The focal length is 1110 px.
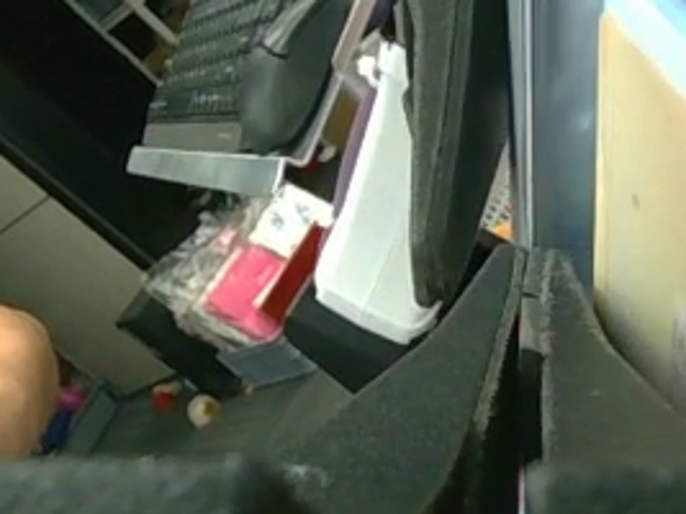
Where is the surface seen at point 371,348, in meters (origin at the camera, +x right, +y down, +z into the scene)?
(0.015, 0.040, 0.508)

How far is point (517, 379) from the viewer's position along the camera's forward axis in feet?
0.330

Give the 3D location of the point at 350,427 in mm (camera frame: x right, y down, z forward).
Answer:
(1, 13, 90)

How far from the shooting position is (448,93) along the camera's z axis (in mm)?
164

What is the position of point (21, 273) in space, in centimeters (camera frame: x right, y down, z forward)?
(-114.6, 4.2, 444.2)

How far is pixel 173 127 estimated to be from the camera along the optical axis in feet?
2.722

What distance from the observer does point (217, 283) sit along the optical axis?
3.661 meters

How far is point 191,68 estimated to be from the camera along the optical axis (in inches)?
32.34

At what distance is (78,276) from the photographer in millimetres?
4334

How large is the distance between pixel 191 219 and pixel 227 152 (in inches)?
150.34

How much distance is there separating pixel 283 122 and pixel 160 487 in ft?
1.816

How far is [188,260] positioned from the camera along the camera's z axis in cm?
399.0

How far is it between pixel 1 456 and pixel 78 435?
146.27 inches

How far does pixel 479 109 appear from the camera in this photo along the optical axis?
164 mm

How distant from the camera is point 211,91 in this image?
745mm
